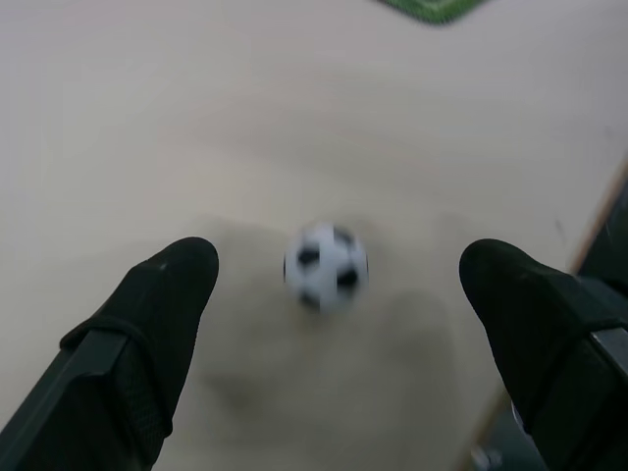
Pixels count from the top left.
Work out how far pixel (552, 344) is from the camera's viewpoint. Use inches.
about 2.6 inches
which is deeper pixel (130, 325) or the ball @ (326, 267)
the ball @ (326, 267)
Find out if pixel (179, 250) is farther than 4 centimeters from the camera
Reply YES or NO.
YES
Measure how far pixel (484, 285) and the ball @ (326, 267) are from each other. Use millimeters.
about 37 millimeters
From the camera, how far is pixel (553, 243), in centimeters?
about 11.7 centimeters
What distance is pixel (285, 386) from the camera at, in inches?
about 3.4 inches
